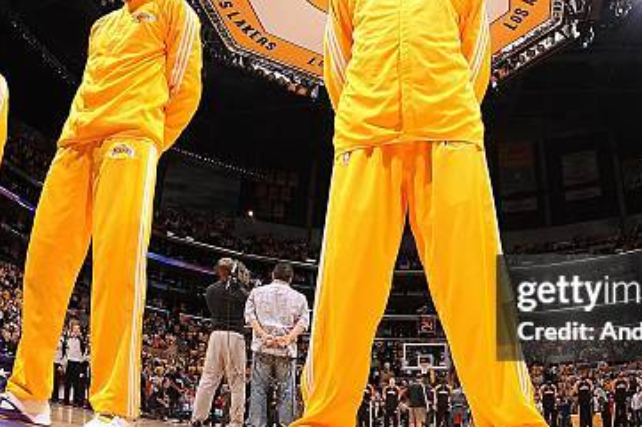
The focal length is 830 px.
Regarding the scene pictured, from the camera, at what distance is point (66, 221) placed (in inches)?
129

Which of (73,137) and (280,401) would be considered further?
(280,401)

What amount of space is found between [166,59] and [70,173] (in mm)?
646

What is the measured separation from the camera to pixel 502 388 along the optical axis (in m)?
2.18

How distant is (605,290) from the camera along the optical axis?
1989cm

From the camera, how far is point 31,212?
62.7ft

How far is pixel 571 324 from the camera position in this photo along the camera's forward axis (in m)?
20.0

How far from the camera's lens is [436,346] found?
21.8 meters

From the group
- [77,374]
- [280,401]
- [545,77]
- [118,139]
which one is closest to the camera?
[118,139]

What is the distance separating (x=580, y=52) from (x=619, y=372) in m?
6.76

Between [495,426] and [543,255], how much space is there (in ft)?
67.3

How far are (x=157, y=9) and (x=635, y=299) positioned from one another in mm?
19631

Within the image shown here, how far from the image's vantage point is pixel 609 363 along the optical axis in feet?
56.4

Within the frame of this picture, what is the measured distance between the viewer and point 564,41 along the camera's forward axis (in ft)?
36.2

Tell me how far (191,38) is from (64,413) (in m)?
3.37

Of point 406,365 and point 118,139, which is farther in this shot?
point 406,365

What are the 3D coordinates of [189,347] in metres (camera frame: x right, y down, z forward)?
(-3.06, 3.14, 19.86)

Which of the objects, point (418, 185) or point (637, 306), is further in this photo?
point (637, 306)

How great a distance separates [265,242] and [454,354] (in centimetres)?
2042

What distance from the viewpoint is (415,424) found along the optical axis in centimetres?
1403

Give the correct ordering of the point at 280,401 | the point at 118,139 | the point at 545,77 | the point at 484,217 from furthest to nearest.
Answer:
the point at 545,77, the point at 280,401, the point at 118,139, the point at 484,217

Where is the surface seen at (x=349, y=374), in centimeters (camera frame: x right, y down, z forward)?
(8, 45, 231)

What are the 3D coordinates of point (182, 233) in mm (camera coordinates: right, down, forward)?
(-3485, 510, 21369)
